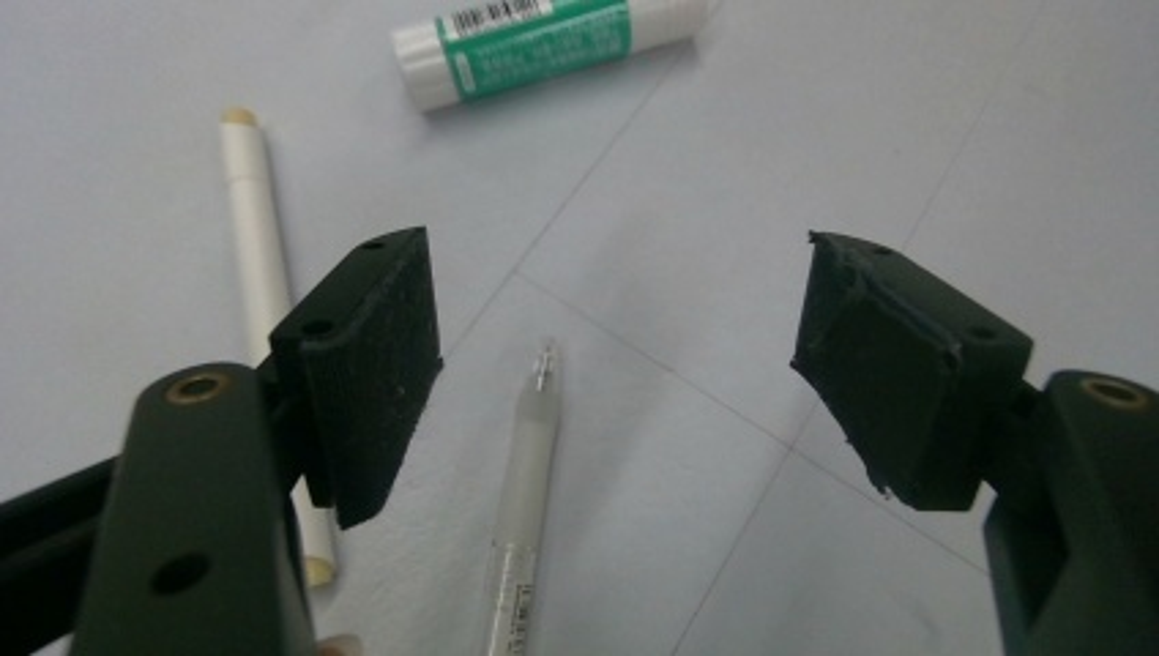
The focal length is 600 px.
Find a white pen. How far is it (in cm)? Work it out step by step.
Location: (537, 411)
Opposite edges: (502, 497), (545, 504)
Apparent size = √((545 − 502)² + (504 − 497)²) = 44 px
Real size ≈ 1.1 cm
Distance from the camera = focal length × real size / apparent size = 600 × 1.1 / 44 = 15.0 cm
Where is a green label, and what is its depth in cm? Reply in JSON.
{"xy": [517, 42], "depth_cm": 17.6}
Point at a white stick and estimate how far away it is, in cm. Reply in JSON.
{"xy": [244, 146], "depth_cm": 18.2}
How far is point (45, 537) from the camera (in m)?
0.064
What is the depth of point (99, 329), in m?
0.177
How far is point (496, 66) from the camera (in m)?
0.180
